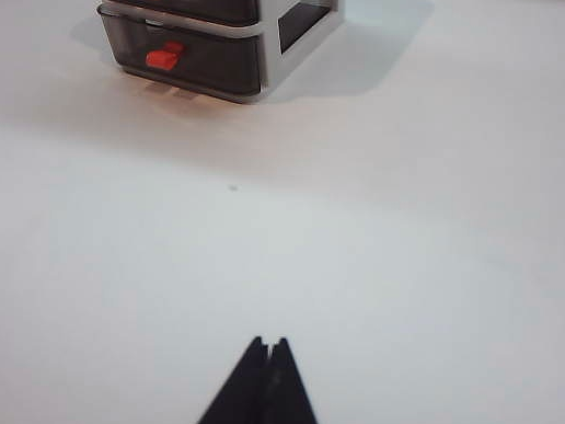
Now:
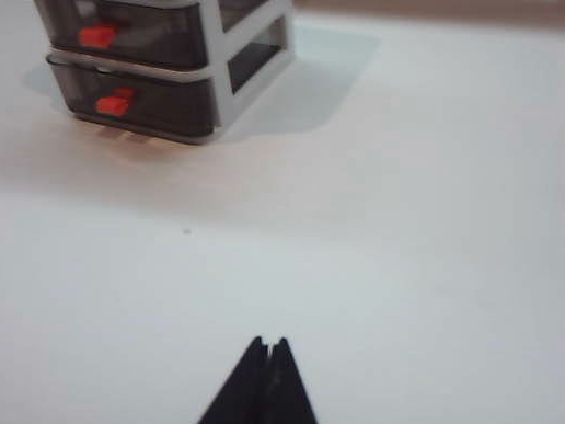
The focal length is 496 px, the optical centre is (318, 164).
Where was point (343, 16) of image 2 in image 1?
out of view
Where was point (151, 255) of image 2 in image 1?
[198, 210]
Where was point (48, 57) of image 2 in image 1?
[99, 8]
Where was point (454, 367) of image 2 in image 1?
[508, 342]
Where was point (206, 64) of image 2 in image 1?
[258, 19]
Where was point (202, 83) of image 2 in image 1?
[252, 40]
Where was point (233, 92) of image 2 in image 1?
[282, 52]
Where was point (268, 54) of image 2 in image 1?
[318, 15]
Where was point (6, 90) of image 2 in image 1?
[56, 42]
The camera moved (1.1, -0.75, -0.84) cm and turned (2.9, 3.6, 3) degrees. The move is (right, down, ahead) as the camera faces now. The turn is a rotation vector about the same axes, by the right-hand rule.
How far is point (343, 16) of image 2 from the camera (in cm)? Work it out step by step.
In image 1: out of view, so can't triangulate
Depth ≈ 55.6 cm
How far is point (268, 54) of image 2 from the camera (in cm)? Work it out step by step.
In image 1: (318, 15)
Lens distortion: small
Without the rotation = (318, 15) rotated by (-2.9, -3.6, -3) degrees = (280, 43)
Disparity in x = 280 - 268 = 12 px
Pixels from centre = 280 - 318 = -38 px
Depth = (focal length * move right - pixels from centre * move ahead) / disparity = (496 * 1.1 - (-38) * (-0.84)) / 12 = (545.6 - 31.92) / 12 = 513.68 / 12 = 42.8 cm
